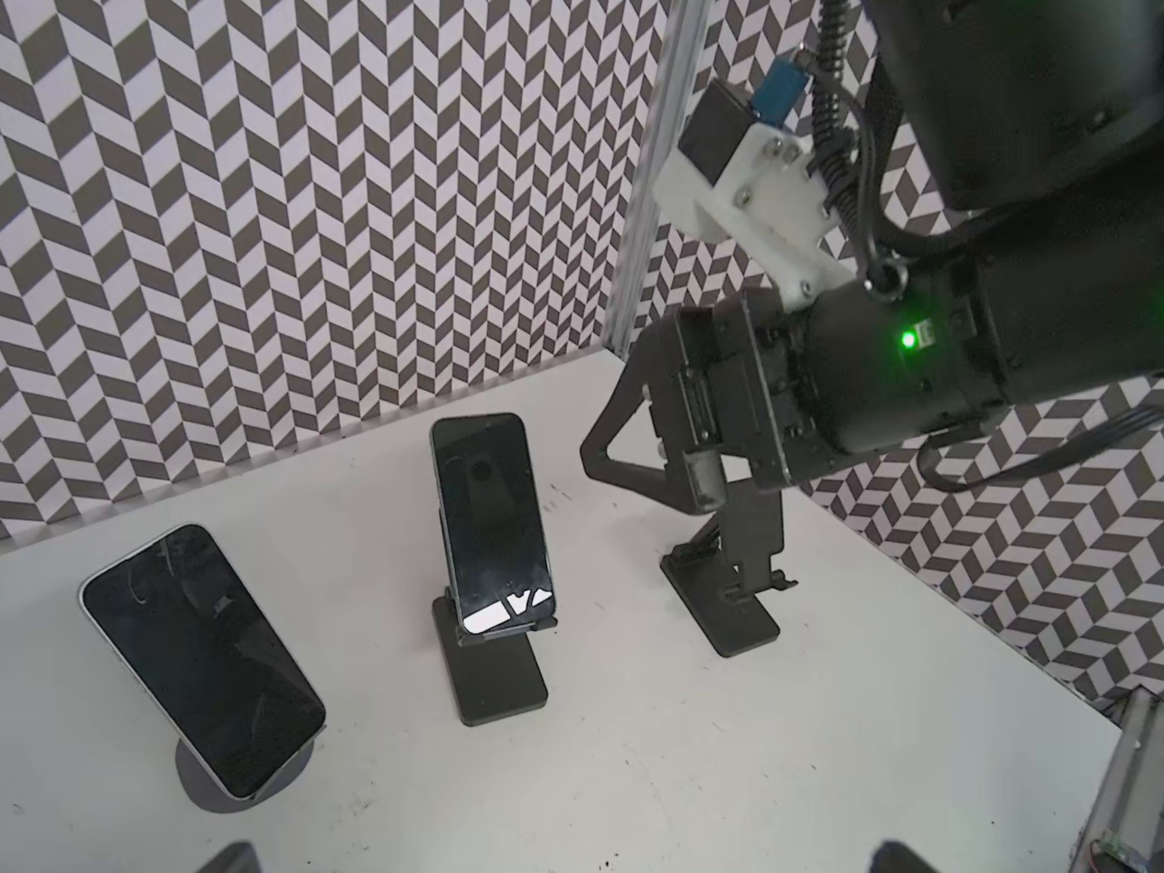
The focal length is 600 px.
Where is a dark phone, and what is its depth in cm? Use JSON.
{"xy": [489, 505], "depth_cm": 43.9}
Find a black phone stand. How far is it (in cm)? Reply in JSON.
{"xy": [496, 682], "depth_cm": 47.6}
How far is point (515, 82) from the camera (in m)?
0.583
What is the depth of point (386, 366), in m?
0.680
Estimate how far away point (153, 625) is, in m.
0.332
